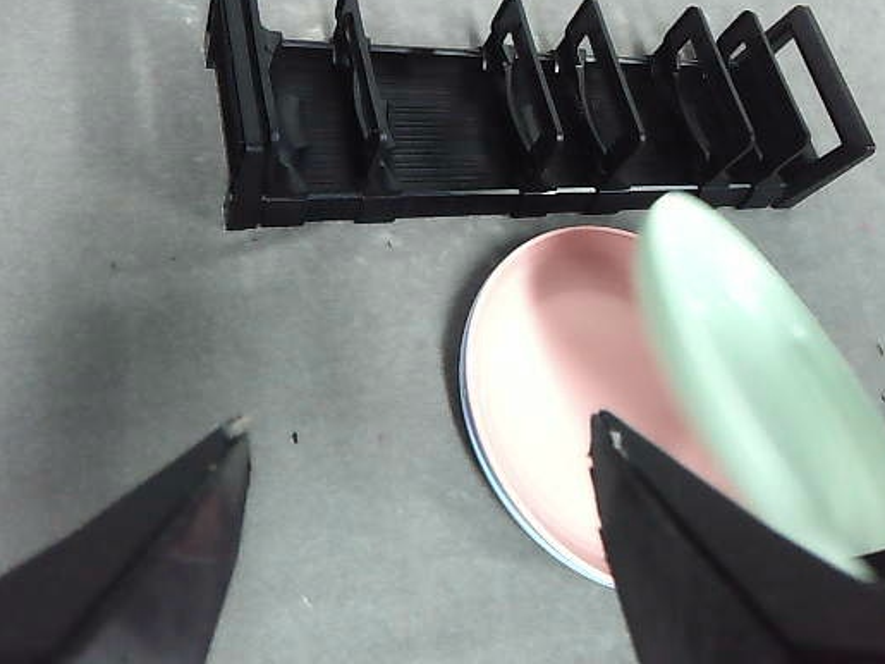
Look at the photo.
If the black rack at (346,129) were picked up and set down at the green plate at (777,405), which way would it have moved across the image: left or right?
Right
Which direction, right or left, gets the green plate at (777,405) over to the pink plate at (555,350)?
Left
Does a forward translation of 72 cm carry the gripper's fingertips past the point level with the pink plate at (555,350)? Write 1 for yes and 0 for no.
1
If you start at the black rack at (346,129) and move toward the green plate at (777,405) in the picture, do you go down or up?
Down
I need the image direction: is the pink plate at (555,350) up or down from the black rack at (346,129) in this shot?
Down
